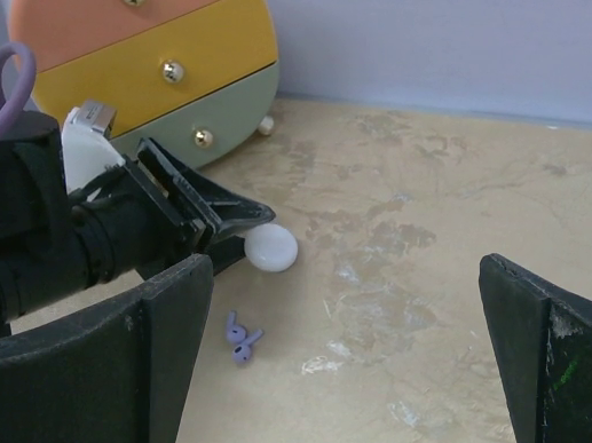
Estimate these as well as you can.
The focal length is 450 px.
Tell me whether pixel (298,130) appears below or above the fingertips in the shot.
Above.

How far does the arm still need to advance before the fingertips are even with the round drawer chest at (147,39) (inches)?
11.4 inches.

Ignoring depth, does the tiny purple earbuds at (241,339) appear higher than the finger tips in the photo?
No.

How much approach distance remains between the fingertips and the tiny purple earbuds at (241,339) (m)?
0.075 metres.

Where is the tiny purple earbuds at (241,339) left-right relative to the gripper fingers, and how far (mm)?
Left: 89 millimetres.

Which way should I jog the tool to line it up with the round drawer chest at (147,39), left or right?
Left.

